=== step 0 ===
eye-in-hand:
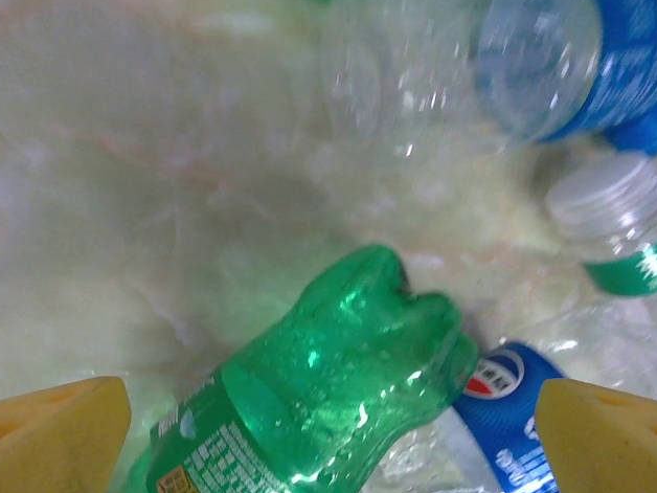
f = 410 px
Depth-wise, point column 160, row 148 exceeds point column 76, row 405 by 76mm.
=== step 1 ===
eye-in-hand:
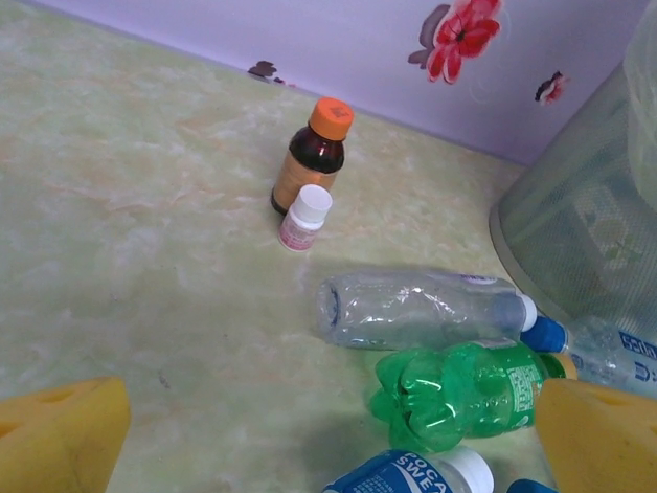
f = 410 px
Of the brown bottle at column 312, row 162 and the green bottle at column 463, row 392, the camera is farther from the brown bottle.
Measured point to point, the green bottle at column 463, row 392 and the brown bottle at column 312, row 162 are 183mm apart.
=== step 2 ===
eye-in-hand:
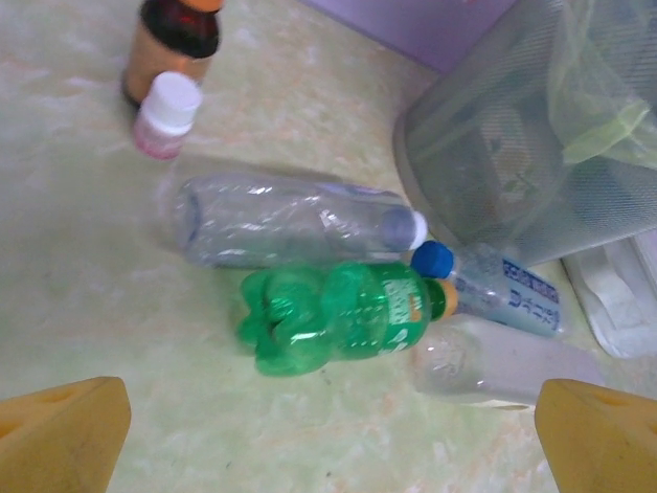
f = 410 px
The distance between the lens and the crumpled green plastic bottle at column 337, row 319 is 216mm.
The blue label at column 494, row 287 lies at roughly 322mm from the camera.
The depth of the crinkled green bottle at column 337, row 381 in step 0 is 123mm.
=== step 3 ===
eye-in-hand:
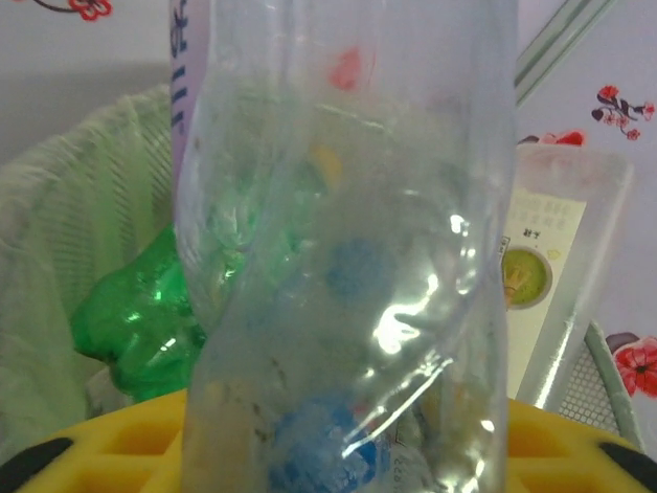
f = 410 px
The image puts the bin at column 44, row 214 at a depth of 126mm.
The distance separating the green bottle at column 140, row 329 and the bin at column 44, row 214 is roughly 68mm.
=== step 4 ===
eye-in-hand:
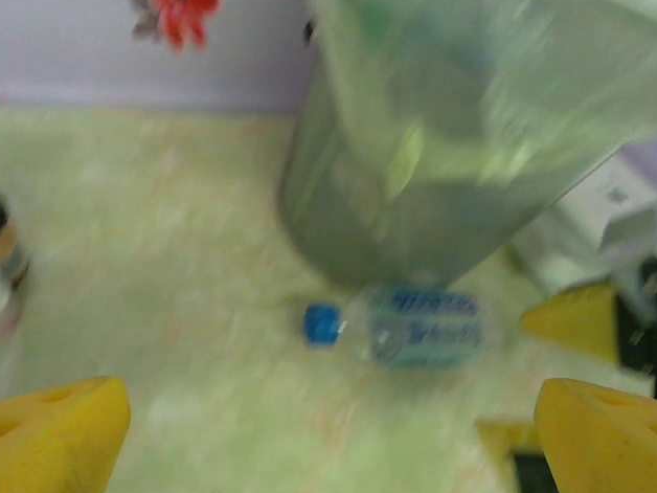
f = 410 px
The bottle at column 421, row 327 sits 312mm from the camera.
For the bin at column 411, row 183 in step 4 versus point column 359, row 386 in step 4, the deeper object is point column 359, row 386 in step 4.
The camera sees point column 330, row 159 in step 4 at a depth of 319mm.
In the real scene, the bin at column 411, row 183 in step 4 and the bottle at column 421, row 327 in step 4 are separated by 119mm, point to point.
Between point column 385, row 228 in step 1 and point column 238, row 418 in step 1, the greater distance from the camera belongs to point column 385, row 228 in step 1.
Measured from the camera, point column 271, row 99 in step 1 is 442mm away.
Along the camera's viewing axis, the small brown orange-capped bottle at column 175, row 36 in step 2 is 213mm out.
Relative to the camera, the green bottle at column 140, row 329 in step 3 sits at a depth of 176mm.
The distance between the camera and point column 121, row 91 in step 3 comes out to 276mm.
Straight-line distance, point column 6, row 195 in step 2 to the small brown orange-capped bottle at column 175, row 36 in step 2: 116mm.
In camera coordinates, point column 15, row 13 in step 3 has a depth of 212mm.
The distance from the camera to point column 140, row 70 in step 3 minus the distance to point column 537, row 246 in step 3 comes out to 86mm.
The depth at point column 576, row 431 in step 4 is 79mm.
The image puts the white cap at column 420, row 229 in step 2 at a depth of 307mm.
